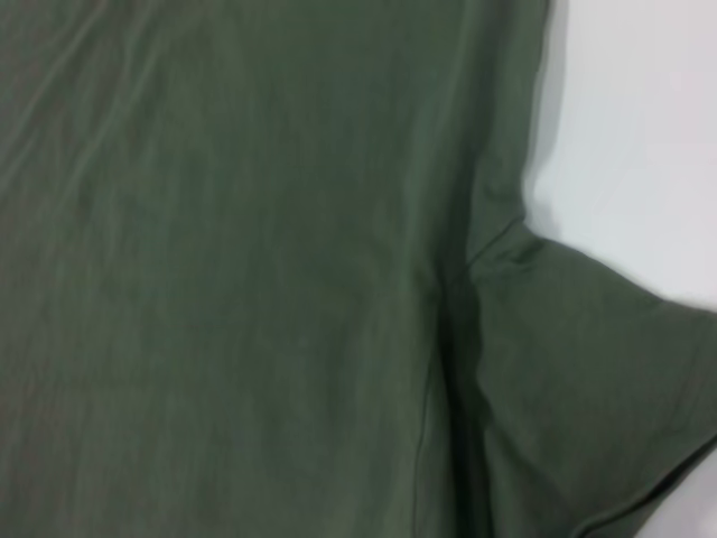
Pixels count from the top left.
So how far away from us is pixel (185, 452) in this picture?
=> Approx. 10.9 in.
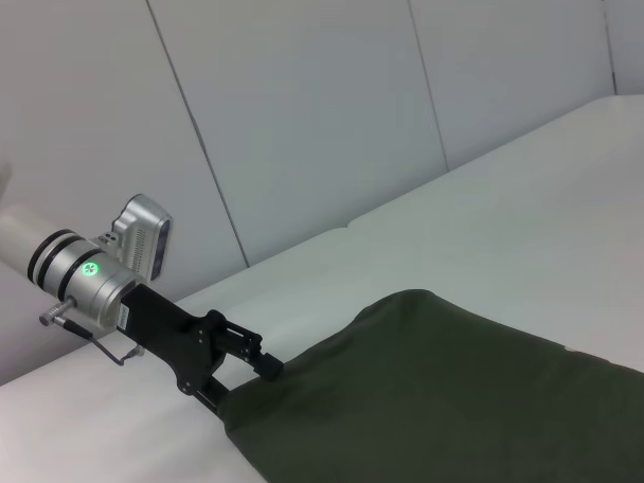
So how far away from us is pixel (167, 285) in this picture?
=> Approx. 36.6 in.
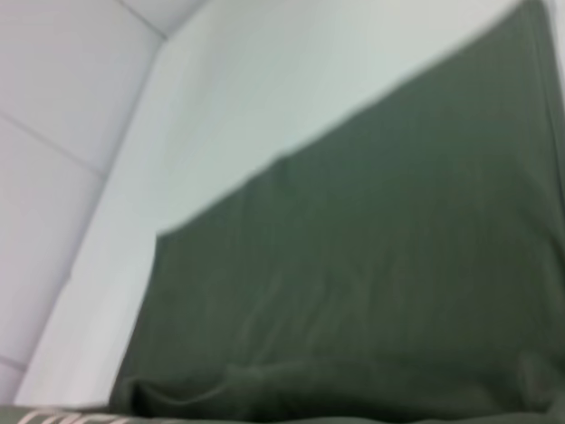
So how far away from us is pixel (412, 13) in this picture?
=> Approx. 20.8 in.
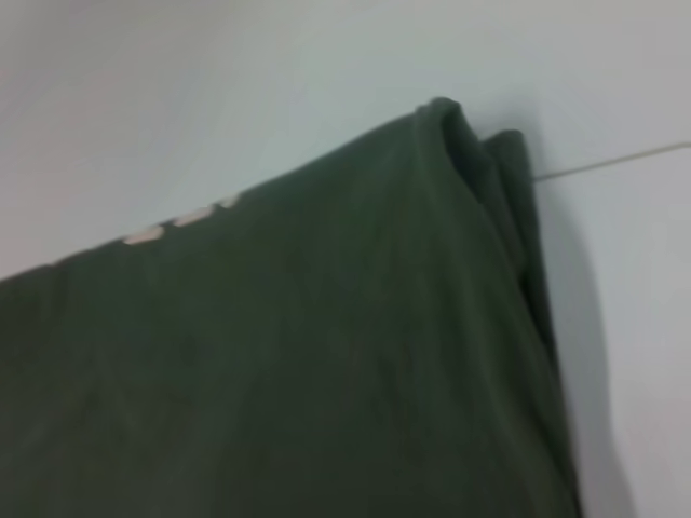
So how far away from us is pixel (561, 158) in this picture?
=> Approx. 12.7 in.
